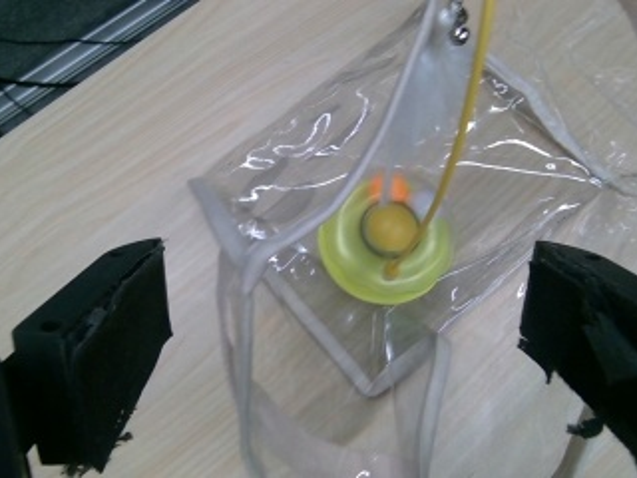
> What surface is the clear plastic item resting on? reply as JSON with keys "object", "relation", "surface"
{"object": "clear plastic item", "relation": "on", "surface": "light wood-grain surface"}
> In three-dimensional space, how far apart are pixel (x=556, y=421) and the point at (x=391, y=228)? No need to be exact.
176 millimetres.
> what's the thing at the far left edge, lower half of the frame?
It's a black gripper finger with a worn, ragged lower edge.
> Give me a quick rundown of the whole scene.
A black two-fingered gripper is over a light wood-grain surface, with a clear plastic bag-like item with grey edging between its fingers. A round yellow-green object with a darker yellow center and a bit of orange shows in the middle, and a yellow cord runs down to it from the top. There's a dark area with a metallic strip and black cables in the top left corner.
